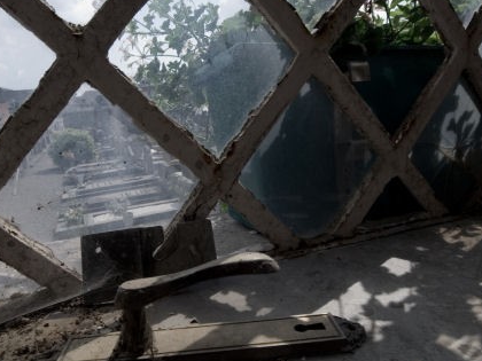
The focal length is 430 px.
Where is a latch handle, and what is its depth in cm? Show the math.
Pixel: (168, 285)
Edge pixels: (113, 351), (259, 252)
Size in pixels = sqrt((259 - 113)^2 + (351 - 252)^2) = 176 px
Physical size: about 11.8 cm
Depth = focal length * physical size / size in pixels = 430 * 11.8 / 176 = 28.8 cm
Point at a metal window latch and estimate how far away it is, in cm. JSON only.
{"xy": [197, 335], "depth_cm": 31.6}
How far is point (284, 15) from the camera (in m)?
0.440
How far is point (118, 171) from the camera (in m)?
0.465
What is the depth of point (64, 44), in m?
0.366
